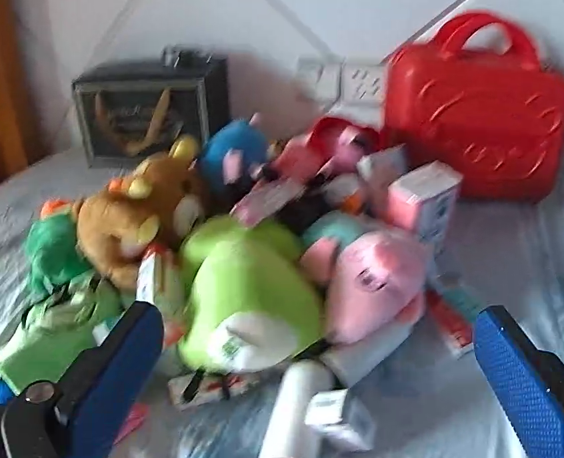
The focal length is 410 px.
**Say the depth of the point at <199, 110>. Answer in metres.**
0.651m

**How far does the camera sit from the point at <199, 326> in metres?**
0.338m

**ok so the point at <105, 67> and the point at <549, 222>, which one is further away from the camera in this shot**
the point at <105, 67>

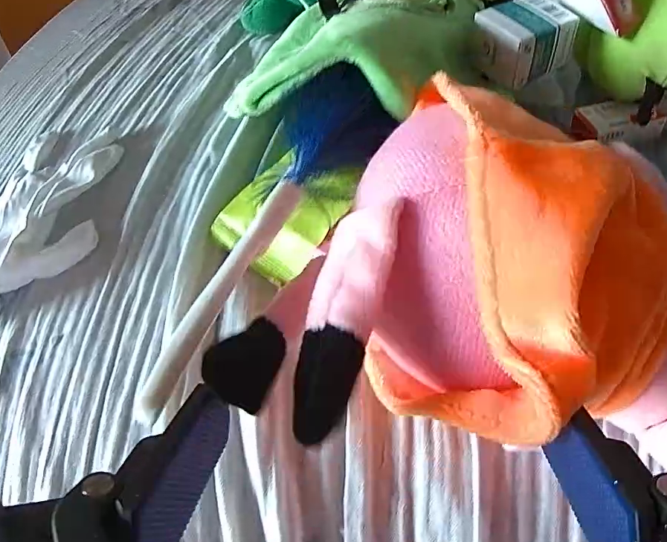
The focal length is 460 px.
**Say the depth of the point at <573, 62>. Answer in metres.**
0.244m

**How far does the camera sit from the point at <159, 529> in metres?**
0.072m

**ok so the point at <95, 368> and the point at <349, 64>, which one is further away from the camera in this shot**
the point at <95, 368>

